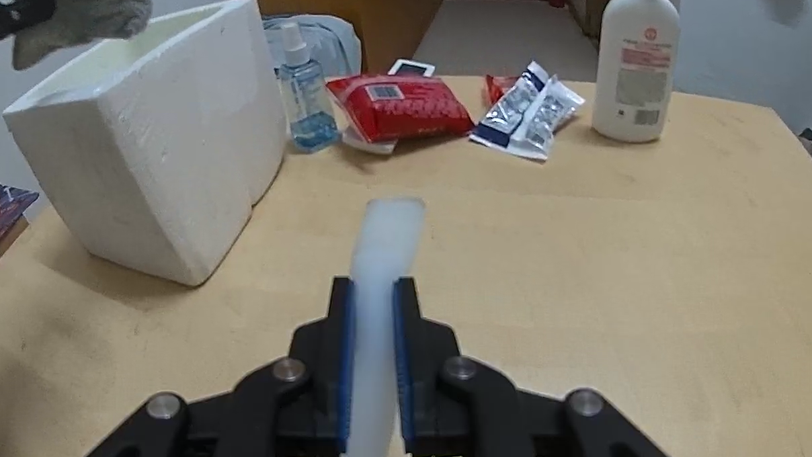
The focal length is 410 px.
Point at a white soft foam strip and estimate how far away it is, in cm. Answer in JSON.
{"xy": [382, 264], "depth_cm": 11.9}
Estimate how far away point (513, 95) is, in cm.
38.9
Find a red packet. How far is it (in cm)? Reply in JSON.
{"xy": [405, 113], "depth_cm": 35.4}
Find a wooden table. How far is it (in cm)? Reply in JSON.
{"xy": [573, 264], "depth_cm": 25.0}
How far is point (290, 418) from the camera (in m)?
0.068
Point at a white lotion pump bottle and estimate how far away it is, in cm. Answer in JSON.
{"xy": [637, 62], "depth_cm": 29.6}
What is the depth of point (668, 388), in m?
0.165
